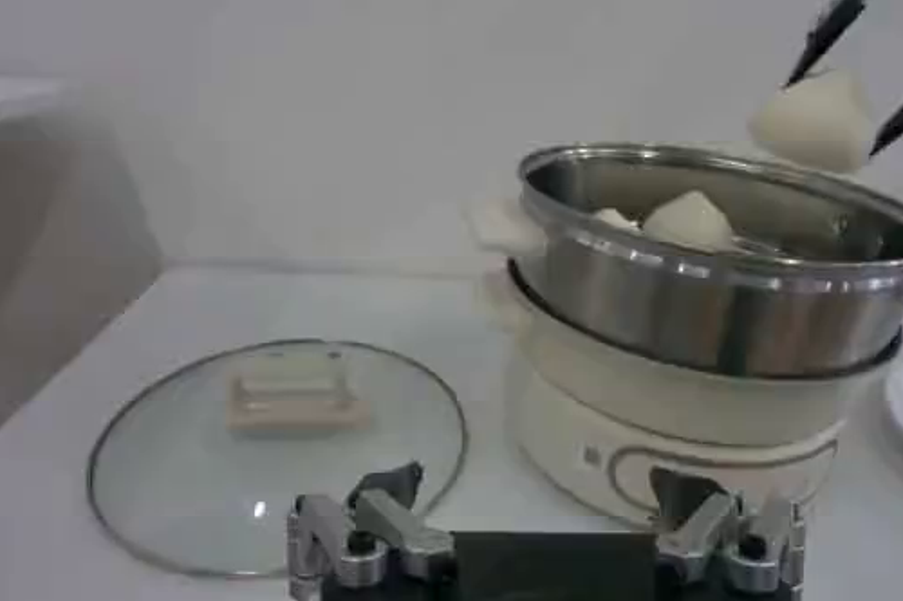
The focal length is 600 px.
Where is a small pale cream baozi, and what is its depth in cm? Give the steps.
Position in the image: (809, 127)
Edges: (798, 83), (822, 168)
Size in pixels = sqrt((822 - 798)^2 + (168 - 83)^2) = 88 px
Actual size: about 5.2 cm
Distance from the camera = focal length * actual size / size in pixels = 600 * 5.2 / 88 = 35.5 cm
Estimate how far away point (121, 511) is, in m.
0.411
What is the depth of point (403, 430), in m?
0.514
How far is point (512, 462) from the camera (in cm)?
48.9
